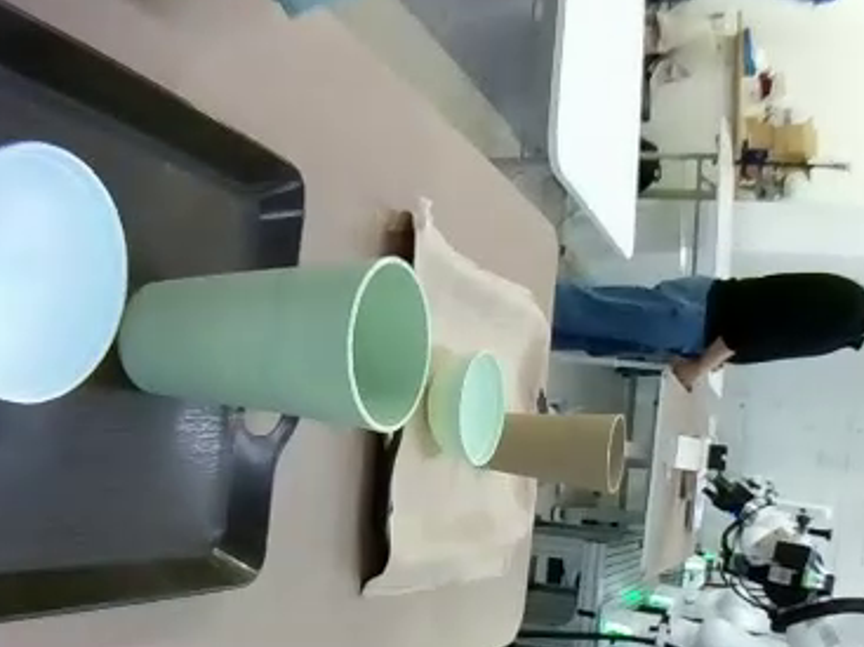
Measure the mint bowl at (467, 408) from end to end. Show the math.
Real size ≈ 10.5 cm
Endpoints: (464, 356), (464, 462)
Apparent size = 462 - 356 = 106 px
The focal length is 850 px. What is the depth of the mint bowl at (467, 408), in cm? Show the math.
Distance = focal length * real size / apparent size = 850 * 10.5 / 106 = 84.2 cm
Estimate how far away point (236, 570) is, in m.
0.593
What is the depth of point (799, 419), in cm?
492.3
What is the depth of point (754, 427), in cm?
500.1
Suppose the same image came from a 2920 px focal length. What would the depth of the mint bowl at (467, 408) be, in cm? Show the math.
Distance = focal length * real size / apparent size = 2920 * 10.5 / 106 = 289.2 cm
